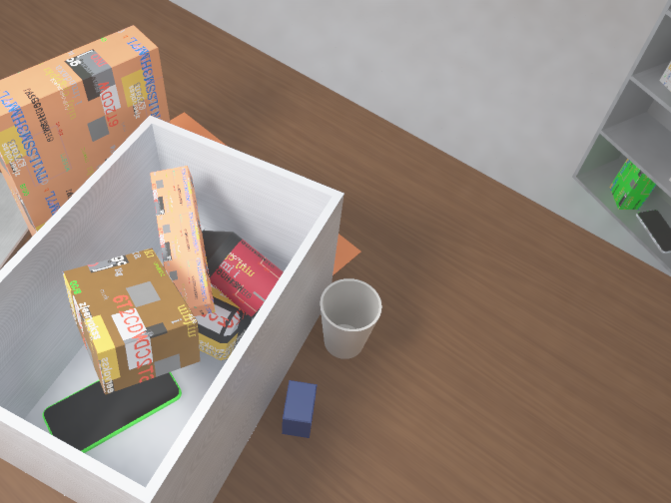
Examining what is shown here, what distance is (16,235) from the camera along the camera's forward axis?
0.921 m

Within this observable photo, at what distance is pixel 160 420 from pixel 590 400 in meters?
0.543

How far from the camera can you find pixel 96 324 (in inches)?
23.59

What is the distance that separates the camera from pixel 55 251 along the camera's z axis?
0.701 m

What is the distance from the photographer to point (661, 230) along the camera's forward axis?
6.573 ft

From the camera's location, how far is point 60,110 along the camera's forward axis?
2.343 ft

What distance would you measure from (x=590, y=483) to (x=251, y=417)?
409 millimetres

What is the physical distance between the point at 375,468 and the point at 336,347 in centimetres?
15.2

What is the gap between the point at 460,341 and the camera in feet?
2.932

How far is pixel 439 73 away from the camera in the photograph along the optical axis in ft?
7.851

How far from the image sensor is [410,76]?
2371 mm

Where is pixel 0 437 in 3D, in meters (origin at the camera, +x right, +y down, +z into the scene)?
(-0.327, 0.182, 0.629)

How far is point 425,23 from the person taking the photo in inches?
101.07

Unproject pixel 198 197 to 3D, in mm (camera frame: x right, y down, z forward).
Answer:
(-180, -71, 857)

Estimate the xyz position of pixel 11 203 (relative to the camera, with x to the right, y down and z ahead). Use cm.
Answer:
(-48.0, -7.2, 95.4)
